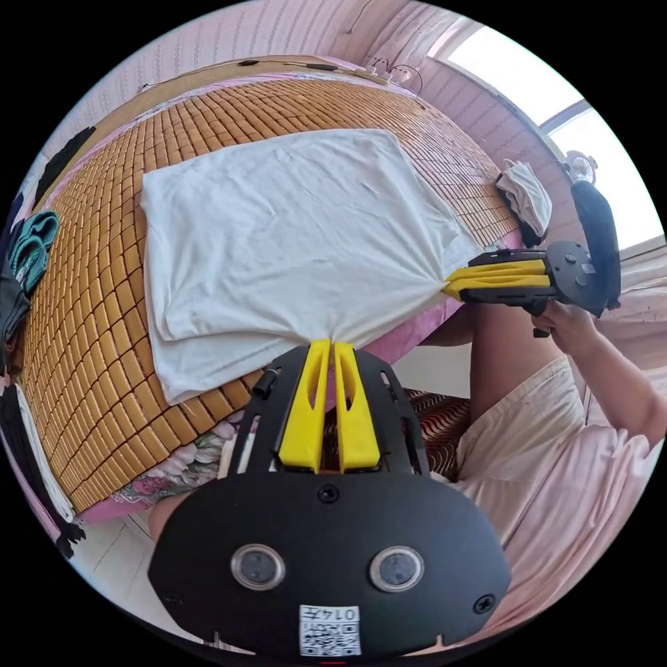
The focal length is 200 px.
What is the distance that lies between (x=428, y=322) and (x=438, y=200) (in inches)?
8.96

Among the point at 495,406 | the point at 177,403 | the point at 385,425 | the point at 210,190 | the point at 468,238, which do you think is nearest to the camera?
the point at 385,425

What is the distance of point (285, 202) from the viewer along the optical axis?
0.190m

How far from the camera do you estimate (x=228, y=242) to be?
166 mm

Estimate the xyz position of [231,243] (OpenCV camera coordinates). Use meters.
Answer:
(-0.106, -0.098, 0.167)

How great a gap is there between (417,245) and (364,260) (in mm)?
92

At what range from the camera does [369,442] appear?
0.212 ft

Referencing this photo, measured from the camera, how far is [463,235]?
274mm

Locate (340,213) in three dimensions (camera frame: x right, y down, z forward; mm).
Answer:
(4, -152, 206)

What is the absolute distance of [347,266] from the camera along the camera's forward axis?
199 mm

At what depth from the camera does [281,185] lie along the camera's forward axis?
191 millimetres

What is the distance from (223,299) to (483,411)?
364 millimetres

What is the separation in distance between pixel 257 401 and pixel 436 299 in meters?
0.226

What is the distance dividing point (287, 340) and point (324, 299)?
5.3cm

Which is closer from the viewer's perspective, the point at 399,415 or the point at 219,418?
the point at 399,415

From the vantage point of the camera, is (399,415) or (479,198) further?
(479,198)

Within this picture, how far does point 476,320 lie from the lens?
12.80 inches

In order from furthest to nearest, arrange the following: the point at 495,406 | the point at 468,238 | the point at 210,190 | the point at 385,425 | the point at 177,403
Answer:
1. the point at 468,238
2. the point at 495,406
3. the point at 210,190
4. the point at 177,403
5. the point at 385,425

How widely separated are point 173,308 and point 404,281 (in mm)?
243

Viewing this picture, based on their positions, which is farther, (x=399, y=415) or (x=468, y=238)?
(x=468, y=238)

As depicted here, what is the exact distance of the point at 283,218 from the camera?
0.614 ft

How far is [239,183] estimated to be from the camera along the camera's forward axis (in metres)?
0.178

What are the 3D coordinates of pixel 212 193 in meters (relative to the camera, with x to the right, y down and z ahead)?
(-0.151, -0.178, 0.167)
